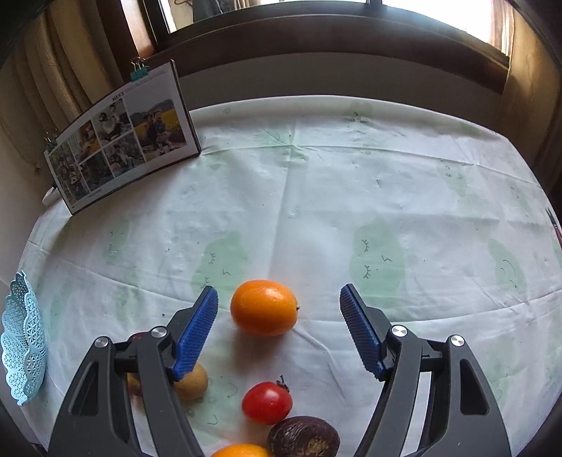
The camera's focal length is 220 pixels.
the orange fruit located at (x=264, y=307) width (real) (inches)	1.6
the red tomato located at (x=268, y=402) camera range (inches)	3.5
